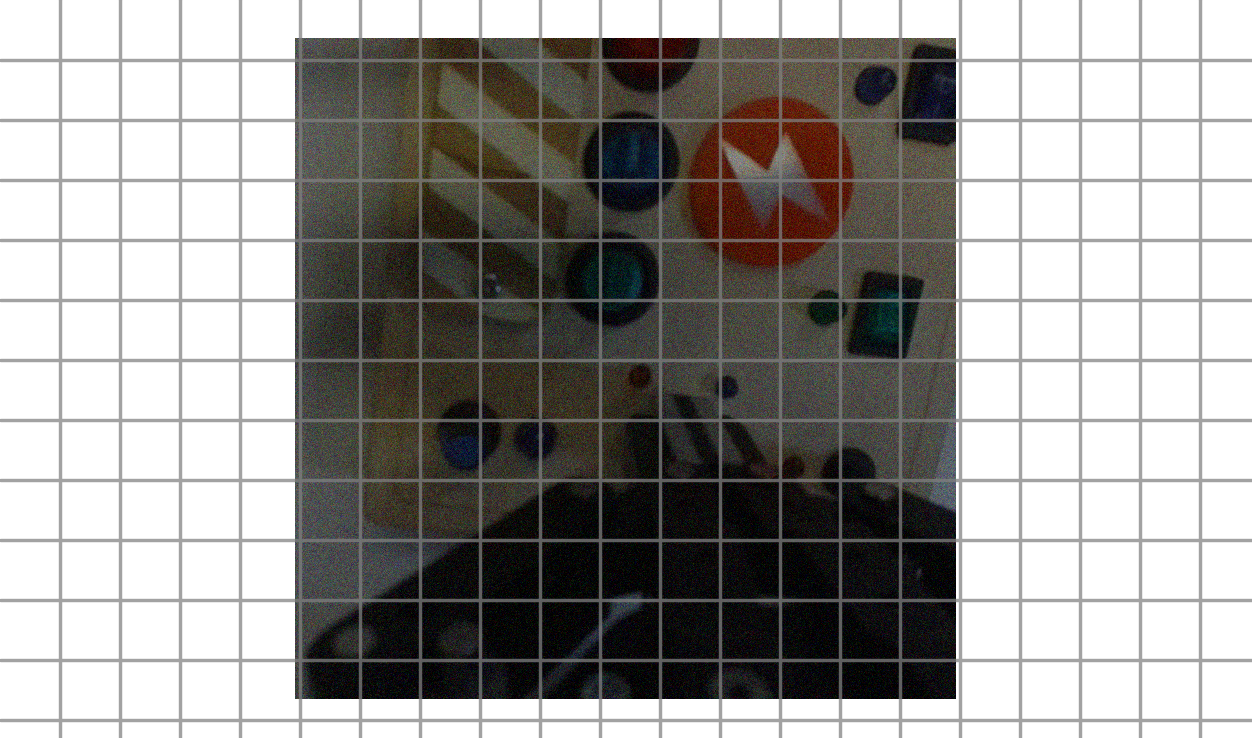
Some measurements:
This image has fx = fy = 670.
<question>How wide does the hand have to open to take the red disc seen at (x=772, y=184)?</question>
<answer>0.039 m.</answer>
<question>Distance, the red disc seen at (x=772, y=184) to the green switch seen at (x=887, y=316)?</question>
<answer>0.045 m.</answer>
